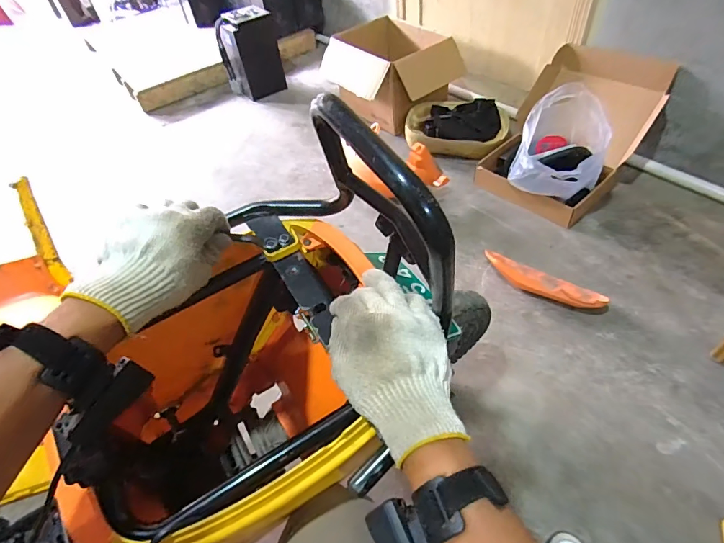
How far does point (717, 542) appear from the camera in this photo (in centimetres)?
76.9

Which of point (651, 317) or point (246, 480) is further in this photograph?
point (651, 317)

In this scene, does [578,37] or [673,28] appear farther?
[578,37]

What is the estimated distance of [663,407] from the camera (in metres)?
0.950

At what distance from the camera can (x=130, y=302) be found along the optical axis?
0.340m

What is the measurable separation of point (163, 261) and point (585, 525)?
90.3 cm

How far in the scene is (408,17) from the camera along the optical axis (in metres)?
1.955

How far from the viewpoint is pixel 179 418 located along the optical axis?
2.407 feet

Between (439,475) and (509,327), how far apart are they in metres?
0.888

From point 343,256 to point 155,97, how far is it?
2.191 m

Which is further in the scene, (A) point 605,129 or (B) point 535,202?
(B) point 535,202

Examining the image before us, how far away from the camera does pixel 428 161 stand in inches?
52.71

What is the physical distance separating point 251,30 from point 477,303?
5.783 ft

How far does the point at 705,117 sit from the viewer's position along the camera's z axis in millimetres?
1359

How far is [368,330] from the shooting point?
0.348 meters

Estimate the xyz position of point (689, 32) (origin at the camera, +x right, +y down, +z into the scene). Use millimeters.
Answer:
(975, -712, 1256)

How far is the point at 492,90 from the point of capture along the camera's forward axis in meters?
1.792

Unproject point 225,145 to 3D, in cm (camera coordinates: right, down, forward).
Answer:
(-57.8, -53.4, 177.8)

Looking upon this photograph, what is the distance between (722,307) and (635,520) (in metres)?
0.672

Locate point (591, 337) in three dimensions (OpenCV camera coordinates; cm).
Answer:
(58.6, 16.8, 107.4)

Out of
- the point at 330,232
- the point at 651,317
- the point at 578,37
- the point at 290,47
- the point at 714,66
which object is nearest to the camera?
the point at 330,232

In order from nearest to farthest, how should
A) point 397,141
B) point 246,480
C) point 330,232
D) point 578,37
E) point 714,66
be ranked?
1. point 246,480
2. point 330,232
3. point 714,66
4. point 578,37
5. point 397,141

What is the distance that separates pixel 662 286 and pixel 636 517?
63.3 cm
